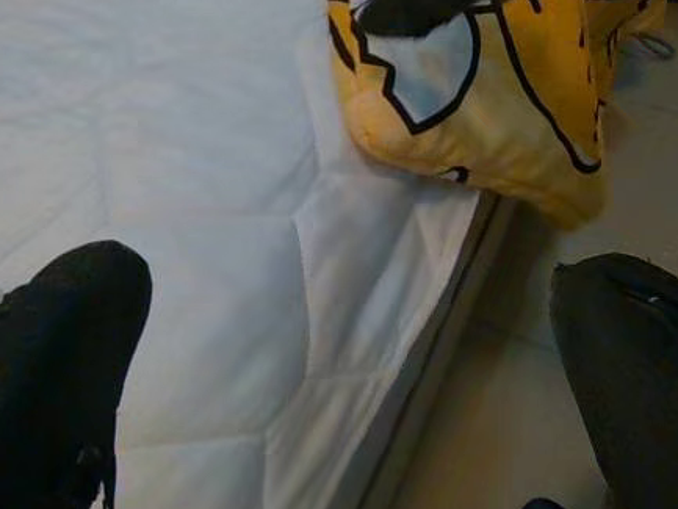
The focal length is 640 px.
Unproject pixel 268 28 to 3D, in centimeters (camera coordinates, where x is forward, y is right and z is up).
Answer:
(37.4, -4.2, 13.5)

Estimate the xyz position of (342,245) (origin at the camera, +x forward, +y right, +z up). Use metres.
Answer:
(0.335, 0.001, 0.005)

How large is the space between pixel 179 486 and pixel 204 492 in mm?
12

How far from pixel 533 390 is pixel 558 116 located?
21.34 inches

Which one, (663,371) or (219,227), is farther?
(219,227)

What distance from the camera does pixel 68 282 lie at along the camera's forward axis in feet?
0.261

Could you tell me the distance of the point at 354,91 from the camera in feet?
1.121

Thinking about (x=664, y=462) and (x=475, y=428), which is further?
(x=475, y=428)

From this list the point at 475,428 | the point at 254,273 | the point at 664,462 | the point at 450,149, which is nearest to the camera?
the point at 664,462

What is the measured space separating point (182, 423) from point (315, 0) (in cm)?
26.2

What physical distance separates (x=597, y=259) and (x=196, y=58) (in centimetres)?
31.4

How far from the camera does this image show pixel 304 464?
0.309m

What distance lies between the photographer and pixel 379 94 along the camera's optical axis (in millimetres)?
340

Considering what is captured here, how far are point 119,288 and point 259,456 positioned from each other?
217mm

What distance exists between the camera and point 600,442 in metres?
0.090

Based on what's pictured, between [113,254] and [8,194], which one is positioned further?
[8,194]

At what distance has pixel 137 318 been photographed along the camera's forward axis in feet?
0.313

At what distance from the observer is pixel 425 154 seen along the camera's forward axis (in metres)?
0.355

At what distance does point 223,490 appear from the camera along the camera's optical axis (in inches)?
10.79

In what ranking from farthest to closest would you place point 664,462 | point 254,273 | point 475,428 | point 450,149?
point 475,428
point 450,149
point 254,273
point 664,462

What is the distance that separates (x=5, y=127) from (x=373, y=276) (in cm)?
21.8

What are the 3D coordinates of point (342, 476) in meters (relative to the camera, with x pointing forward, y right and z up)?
(0.333, 0.001, -0.114)

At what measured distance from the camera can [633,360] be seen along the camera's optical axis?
8.2 centimetres
